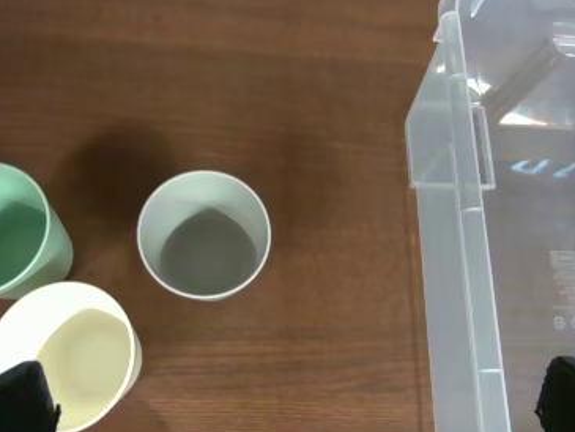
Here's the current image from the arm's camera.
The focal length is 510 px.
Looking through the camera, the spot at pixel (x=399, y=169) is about sixteen inches away.
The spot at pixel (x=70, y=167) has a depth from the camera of sixteen inches.
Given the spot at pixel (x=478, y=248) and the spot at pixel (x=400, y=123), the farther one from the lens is the spot at pixel (x=400, y=123).
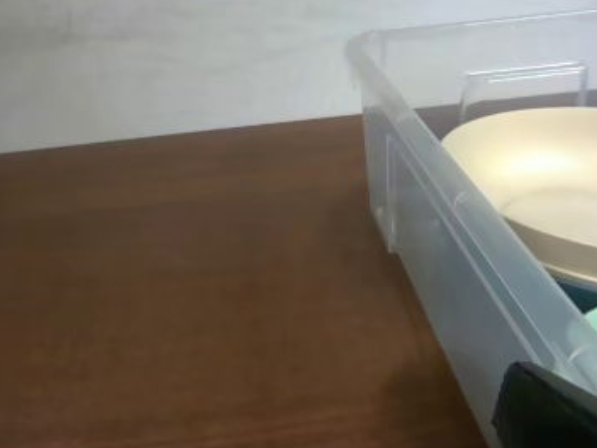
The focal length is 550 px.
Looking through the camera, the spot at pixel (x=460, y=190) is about nine inches away.
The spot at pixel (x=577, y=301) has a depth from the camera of eleven inches.
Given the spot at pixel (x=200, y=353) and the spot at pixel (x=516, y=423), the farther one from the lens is the spot at pixel (x=200, y=353).
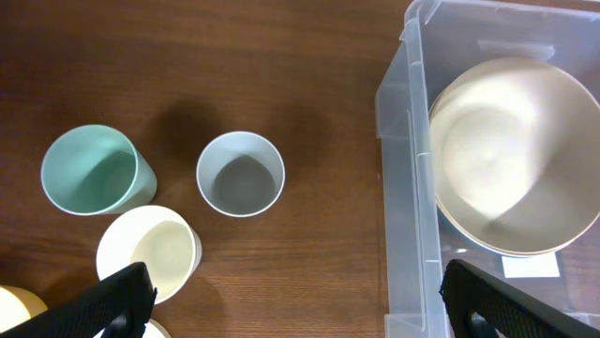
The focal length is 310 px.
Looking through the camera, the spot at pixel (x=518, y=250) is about eleven inches away.
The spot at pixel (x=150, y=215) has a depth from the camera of eleven inches.
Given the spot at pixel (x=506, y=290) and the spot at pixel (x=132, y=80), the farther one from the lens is the spot at pixel (x=132, y=80).
